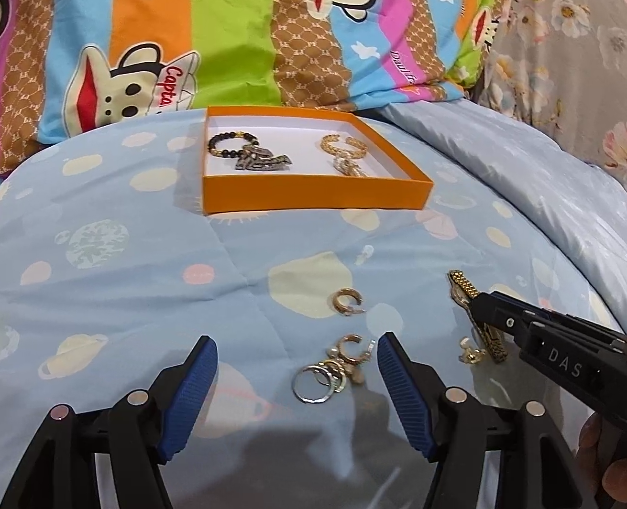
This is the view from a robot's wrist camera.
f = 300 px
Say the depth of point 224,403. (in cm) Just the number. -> 11.7
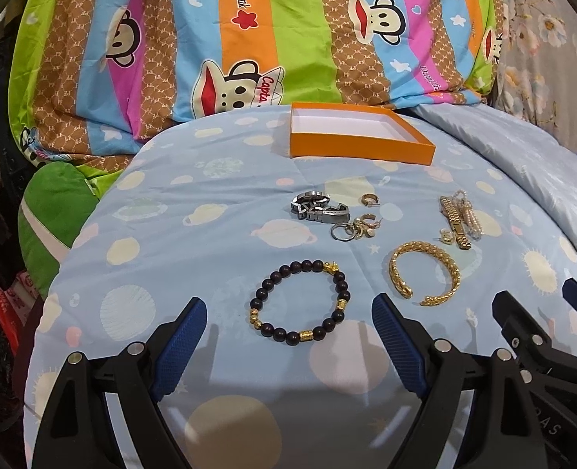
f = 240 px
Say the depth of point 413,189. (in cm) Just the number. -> 24.7
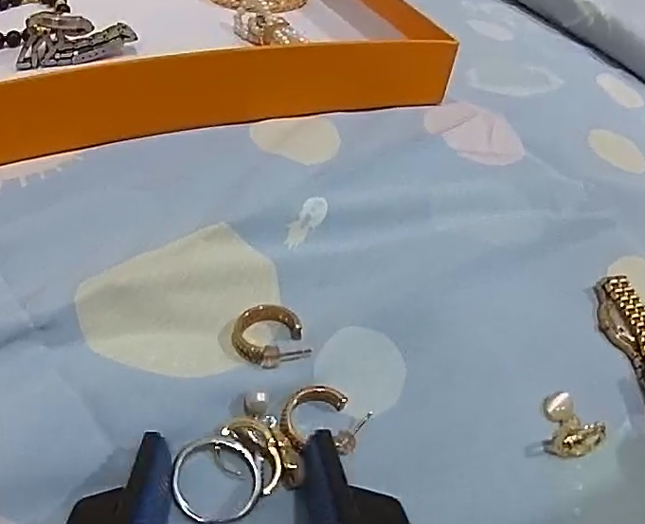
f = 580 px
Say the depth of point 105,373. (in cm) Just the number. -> 13.1
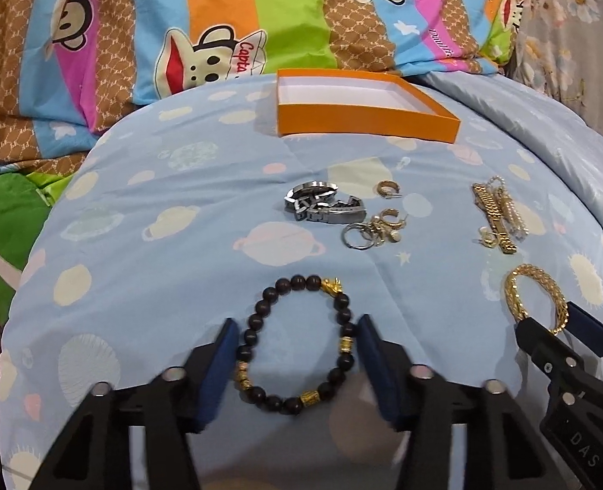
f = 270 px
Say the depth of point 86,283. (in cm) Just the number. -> 13.3
